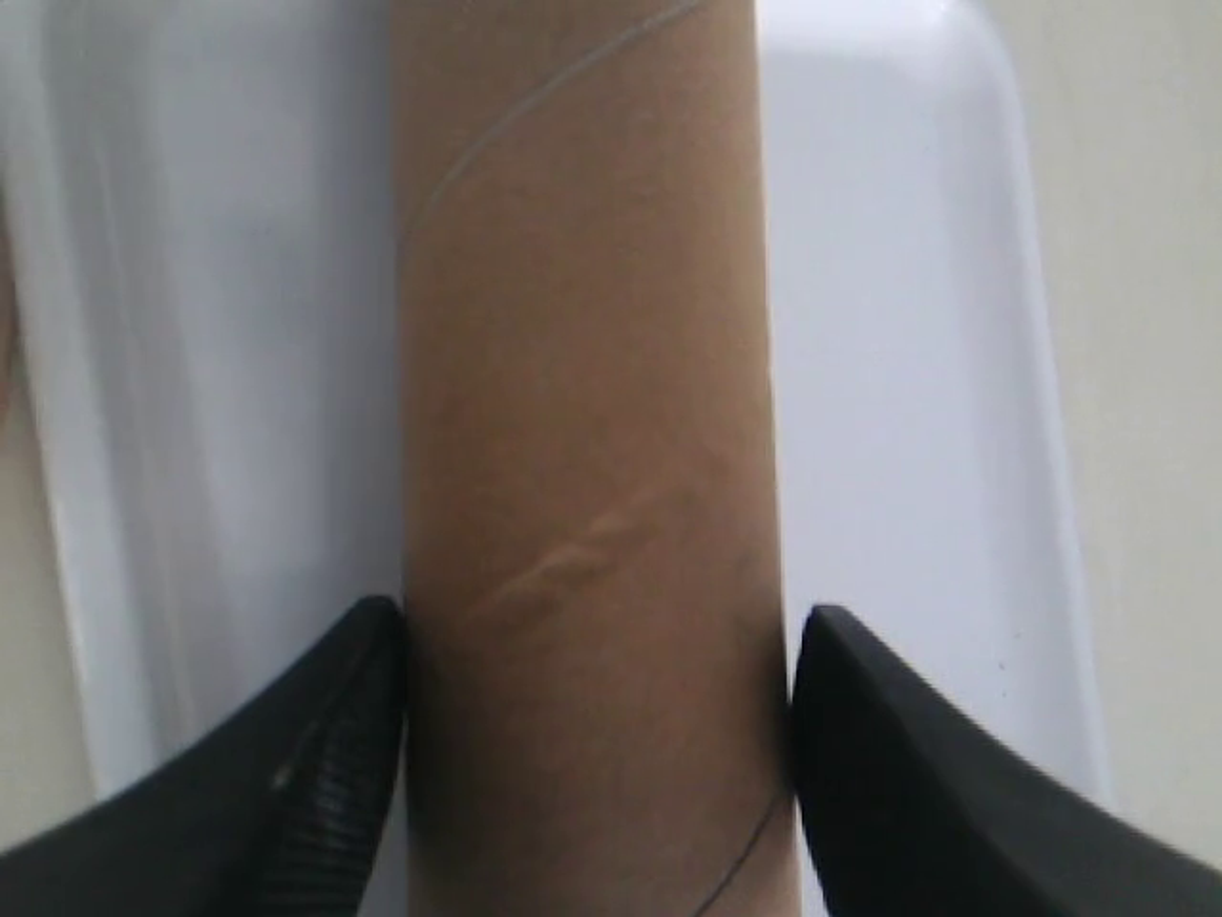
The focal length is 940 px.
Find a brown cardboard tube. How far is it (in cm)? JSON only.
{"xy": [596, 772], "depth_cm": 10.7}
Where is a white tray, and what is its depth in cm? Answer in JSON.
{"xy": [197, 148], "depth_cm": 13.7}
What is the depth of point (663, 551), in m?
0.111
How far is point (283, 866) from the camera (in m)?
0.073
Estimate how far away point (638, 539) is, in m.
0.110
